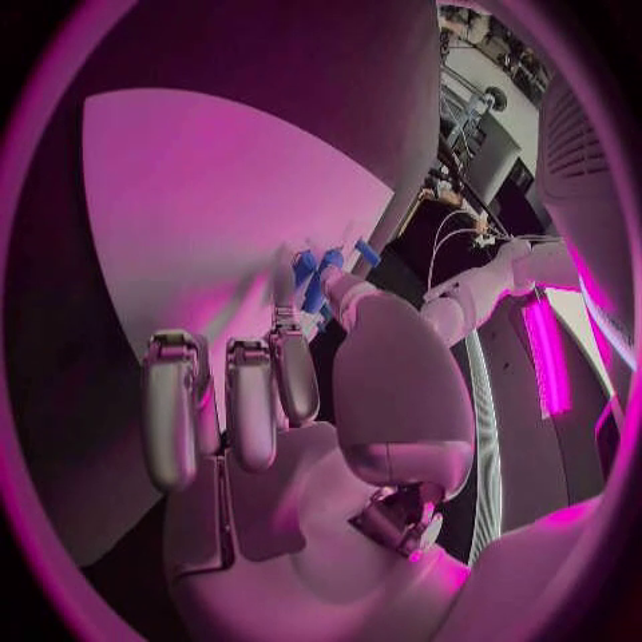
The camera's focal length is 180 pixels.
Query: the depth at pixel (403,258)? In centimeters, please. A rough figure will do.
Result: 257 centimeters
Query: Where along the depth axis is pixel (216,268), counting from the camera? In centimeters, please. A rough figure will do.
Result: 9 centimeters
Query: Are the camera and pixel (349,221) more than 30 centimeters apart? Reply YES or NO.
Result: NO
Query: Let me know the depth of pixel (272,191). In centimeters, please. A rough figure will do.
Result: 9 centimeters
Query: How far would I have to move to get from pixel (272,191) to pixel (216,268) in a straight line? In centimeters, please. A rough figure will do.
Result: 5 centimeters
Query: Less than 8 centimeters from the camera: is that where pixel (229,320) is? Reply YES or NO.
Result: NO
